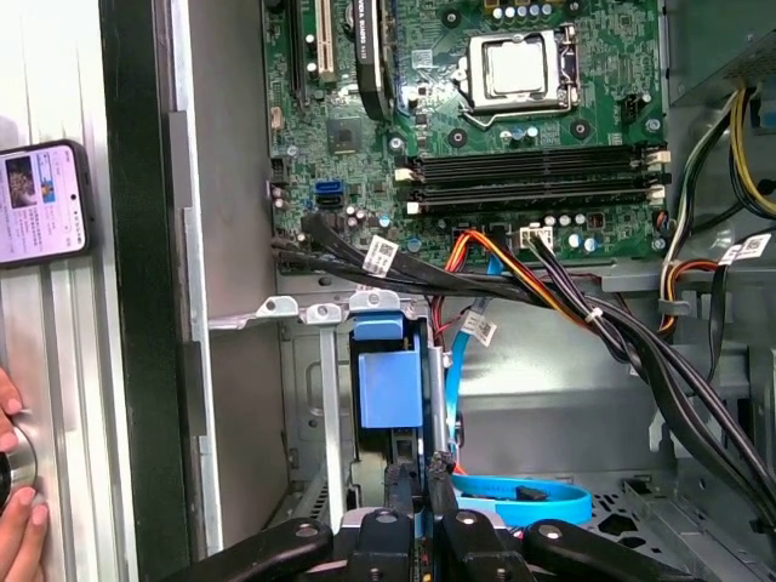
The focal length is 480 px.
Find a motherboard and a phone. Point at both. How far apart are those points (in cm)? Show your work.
Motherboard: at (429, 120), depth ≈ 29.8 cm
Phone: at (44, 176), depth ≈ 32.3 cm
Gap across the image ≈ 26.1 cm
Depth gap = 32.3 − 29.8 = 2.5 cm
Total distance = √(gap across the image² + depth gap²) = √(26.1² + 2.5²) = 26.2 cm
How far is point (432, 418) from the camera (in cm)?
17.6
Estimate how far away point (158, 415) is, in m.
0.154
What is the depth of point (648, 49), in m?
0.288
